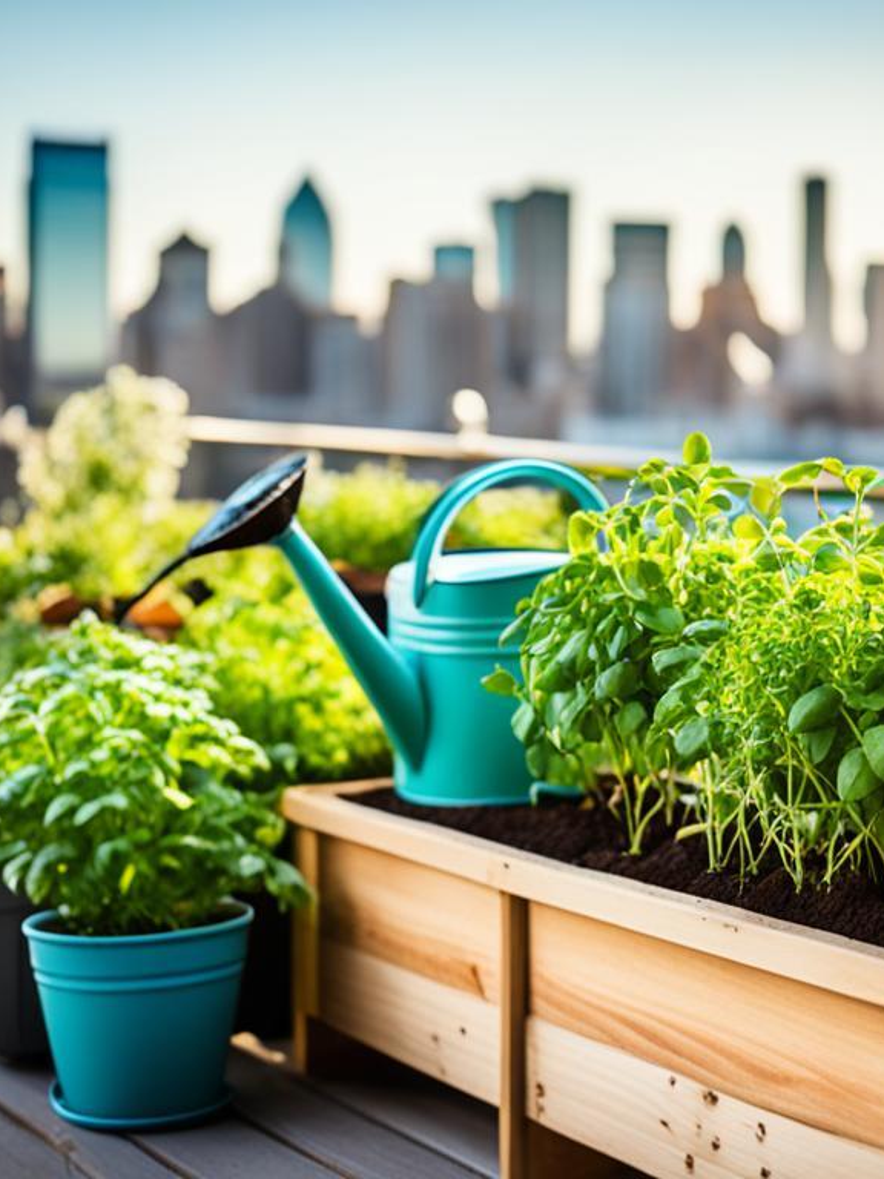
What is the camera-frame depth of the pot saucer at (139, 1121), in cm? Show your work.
Edges: (47, 1101), (227, 1108)
True size across the line of sight ≈ 22.3 cm
Size in pixels = √((227 − 47)² + (1108 − 1101)²) = 180 px
Focal length ≈ 1800 px
Depth = focal length × true size ÷ size in pixels = 1800 × 22.3 ÷ 180 = 223.0 cm
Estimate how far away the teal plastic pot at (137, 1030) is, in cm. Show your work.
Edges: (22, 927), (251, 927)
True size across the line of sight ≈ 28.0 cm
Size in pixels = 251 − 22 = 229 px
Depth = focal length × true size ÷ size in pixels = 1800 × 28.0 ÷ 229 = 220.1 cm
